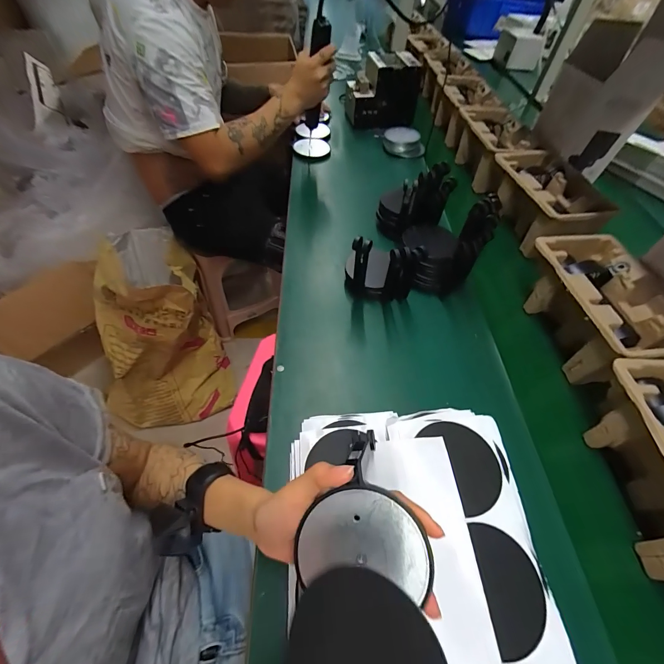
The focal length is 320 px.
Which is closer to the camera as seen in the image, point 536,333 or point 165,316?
point 536,333

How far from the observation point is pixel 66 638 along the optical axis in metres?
0.213

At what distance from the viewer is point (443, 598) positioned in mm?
280

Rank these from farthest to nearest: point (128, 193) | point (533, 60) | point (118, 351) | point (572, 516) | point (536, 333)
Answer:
1. point (533, 60)
2. point (128, 193)
3. point (118, 351)
4. point (536, 333)
5. point (572, 516)

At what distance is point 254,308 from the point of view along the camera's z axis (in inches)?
50.52

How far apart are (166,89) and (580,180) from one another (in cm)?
84.8

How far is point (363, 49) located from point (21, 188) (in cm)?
142.8

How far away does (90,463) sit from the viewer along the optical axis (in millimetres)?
286

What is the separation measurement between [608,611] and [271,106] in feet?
3.207

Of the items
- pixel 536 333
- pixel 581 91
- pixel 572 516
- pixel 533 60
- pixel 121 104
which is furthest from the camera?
pixel 533 60

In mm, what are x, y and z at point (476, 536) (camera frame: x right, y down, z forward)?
(138, 196, 308)

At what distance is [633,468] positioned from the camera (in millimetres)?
393

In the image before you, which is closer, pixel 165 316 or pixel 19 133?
pixel 165 316

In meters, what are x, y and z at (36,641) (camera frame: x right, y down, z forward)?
(-0.181, 0.190, 0.197)

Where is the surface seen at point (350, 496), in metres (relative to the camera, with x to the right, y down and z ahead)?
(0.014, 0.125, 0.245)

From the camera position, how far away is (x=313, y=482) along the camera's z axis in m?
0.241

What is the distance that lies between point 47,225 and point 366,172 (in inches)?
41.21

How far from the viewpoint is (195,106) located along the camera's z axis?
0.659 meters

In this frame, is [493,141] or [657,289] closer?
[657,289]

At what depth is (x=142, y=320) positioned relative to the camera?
89.5cm

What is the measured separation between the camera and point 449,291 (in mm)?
568

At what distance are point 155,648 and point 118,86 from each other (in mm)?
990

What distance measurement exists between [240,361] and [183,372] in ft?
0.864
